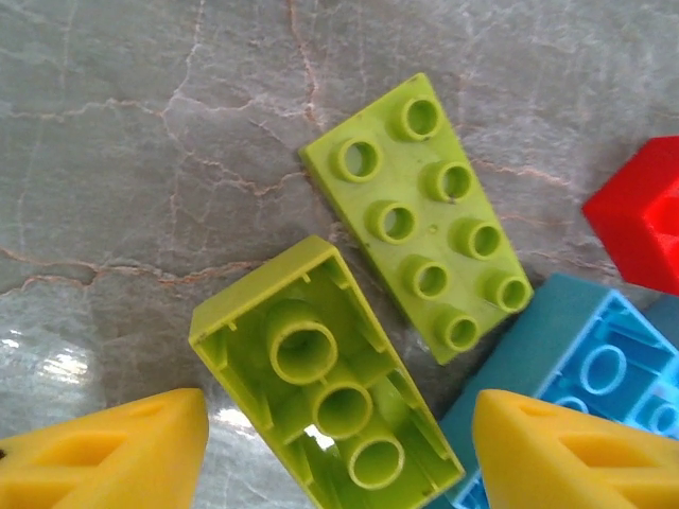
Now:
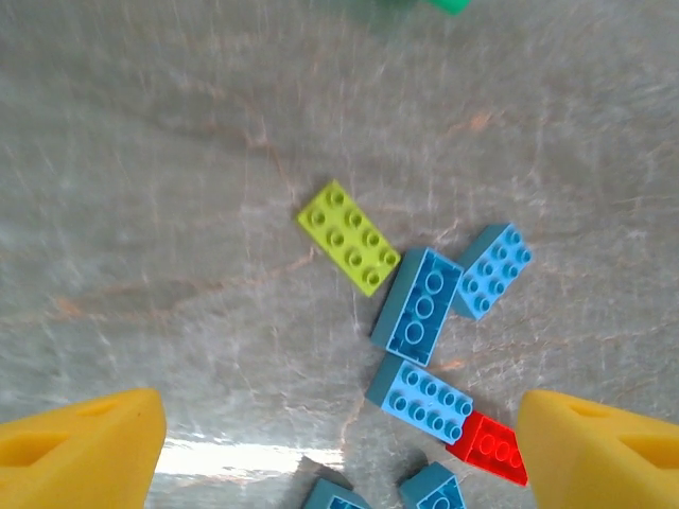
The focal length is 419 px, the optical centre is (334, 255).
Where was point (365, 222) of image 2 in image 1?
[474, 196]
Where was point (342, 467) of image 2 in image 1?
out of view
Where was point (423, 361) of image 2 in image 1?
out of view
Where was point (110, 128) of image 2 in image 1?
out of view
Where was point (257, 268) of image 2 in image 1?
[191, 251]
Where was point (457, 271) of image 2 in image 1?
[662, 354]
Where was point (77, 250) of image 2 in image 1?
out of view
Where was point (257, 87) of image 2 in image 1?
out of view
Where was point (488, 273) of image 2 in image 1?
out of view
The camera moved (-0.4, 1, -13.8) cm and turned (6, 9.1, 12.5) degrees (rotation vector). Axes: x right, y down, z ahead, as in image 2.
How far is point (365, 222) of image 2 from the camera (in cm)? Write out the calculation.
Match in image 1: (474, 196)
Lens distortion: small
Without the rotation = (474, 196) rotated by (-6, -9.1, -12.5) degrees = (392, 221)
Shift in x = 392 - 365 = 27 px
Pixels from centre = 392 - 334 = 58 px
Depth = (focal length * move right - pixels from centre * move ahead) / shift = (419 * (-0.4) - 58 * (-13.8)) / 27 = (-167.6 - (-800.4)) / 27 = 632.8 / 27 = 23.4 cm
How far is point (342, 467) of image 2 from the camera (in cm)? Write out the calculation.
Match in image 1: out of view, so can't triangulate
Depth: about 25.0 cm
